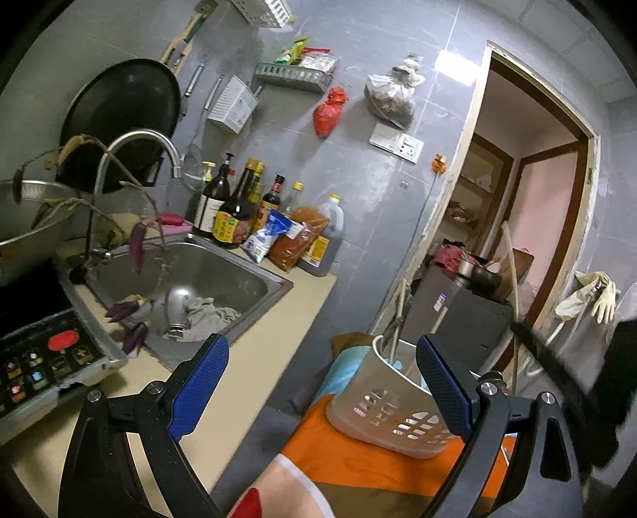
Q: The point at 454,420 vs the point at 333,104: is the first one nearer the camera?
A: Yes
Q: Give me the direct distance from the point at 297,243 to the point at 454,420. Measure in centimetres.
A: About 65.9 cm
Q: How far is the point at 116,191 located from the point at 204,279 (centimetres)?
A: About 34.7 cm
